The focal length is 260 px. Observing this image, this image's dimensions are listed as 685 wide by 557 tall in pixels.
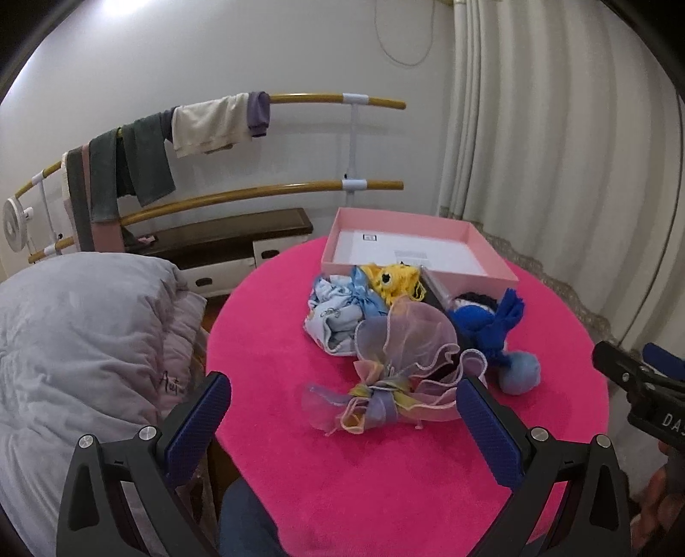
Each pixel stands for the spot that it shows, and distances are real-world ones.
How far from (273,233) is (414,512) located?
1320 millimetres

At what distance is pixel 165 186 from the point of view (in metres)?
0.992

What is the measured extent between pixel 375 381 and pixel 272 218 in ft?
4.514

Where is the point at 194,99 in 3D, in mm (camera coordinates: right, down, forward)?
(-821, -1099, 991)

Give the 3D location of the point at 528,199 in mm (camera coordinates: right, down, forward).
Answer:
(925, -494, 1024)

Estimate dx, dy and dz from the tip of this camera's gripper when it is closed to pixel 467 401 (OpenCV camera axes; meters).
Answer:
(0.051, 0.008, -0.035)

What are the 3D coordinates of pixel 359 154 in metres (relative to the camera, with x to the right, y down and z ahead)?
(0.108, -0.913, 1.518)

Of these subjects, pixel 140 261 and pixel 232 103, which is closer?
pixel 140 261

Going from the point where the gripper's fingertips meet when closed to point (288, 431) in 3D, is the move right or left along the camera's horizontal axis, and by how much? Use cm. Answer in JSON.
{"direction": "left", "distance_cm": 4.8}

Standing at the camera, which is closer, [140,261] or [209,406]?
[209,406]

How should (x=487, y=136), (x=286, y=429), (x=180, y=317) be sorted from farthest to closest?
1. (x=487, y=136)
2. (x=180, y=317)
3. (x=286, y=429)

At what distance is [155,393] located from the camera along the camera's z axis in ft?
1.188

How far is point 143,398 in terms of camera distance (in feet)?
1.058

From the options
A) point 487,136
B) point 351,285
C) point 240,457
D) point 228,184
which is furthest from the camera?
point 228,184

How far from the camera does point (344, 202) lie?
1664mm

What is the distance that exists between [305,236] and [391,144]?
2.867ft

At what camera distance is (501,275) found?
37.2 cm

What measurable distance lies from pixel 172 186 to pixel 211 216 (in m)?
0.433

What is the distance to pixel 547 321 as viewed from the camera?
0.338 meters

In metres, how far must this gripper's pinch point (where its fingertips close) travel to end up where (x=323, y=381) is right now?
0.141

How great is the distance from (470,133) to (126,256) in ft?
5.529

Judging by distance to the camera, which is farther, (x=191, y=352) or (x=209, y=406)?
(x=191, y=352)

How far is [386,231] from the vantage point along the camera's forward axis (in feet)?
1.824

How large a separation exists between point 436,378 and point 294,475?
14.4 cm

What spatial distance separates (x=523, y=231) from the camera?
111.3 cm

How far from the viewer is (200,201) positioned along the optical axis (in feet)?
3.568

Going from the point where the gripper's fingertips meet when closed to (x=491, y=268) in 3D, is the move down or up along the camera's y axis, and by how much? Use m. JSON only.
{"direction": "up", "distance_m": 0.087}
